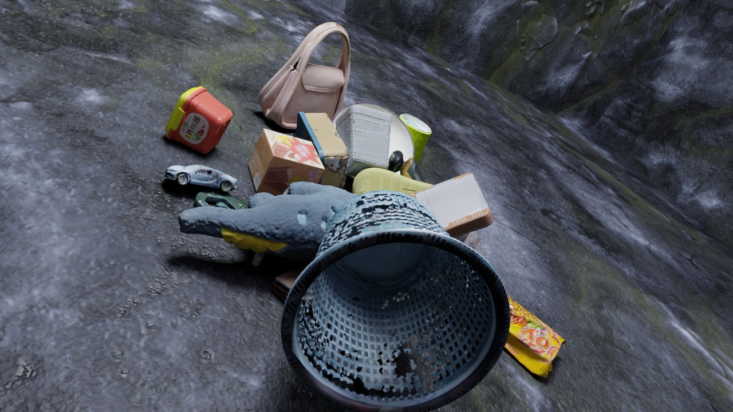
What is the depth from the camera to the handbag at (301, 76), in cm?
112.0
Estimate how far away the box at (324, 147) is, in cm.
100.0
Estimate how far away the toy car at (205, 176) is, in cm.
78.0
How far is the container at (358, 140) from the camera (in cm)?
101.9
